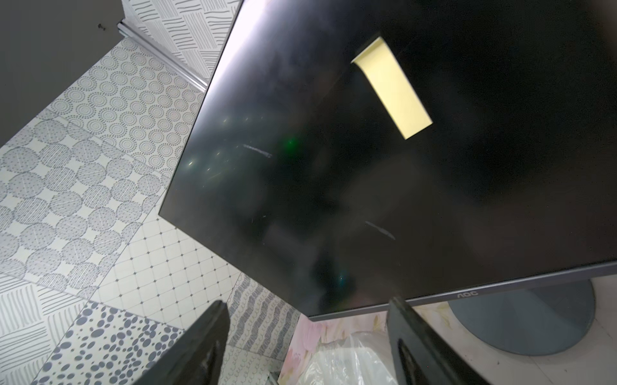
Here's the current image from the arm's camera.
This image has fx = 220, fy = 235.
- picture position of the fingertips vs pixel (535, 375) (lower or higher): higher
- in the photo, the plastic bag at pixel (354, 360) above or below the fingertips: below
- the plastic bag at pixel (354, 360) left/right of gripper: right
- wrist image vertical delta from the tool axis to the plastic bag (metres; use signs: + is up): -0.185
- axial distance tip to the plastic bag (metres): 0.078
